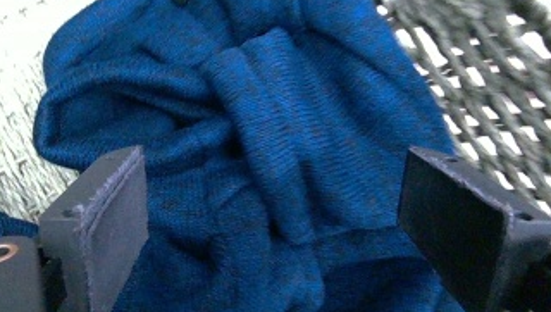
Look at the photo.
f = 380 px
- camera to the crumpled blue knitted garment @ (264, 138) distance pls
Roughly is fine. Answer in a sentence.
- The depth of the crumpled blue knitted garment @ (264, 138) is 14 centimeters.
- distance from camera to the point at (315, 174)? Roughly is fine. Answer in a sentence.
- Relative to the camera, the point at (315, 174) sits at a depth of 14 centimeters.
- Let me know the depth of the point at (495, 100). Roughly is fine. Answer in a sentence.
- The distance between the lens and the point at (495, 100) is 14 centimeters.
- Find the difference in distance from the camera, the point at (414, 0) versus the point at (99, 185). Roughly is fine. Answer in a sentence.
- Depth-wise, the point at (414, 0) exceeds the point at (99, 185) by 6 centimeters.
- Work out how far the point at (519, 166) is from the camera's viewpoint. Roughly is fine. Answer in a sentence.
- Measured from the camera, the point at (519, 166) is 15 centimeters away.
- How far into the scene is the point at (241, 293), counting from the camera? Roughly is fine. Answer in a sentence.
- The point at (241, 293) is at a depth of 14 centimeters.
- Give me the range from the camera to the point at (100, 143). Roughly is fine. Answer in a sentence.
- As far as I can tell, the point at (100, 143) is 14 centimeters from the camera.
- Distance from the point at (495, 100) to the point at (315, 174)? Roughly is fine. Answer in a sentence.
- Measured in 3D, the distance from the point at (315, 174) to the point at (495, 100) is 7 centimeters.
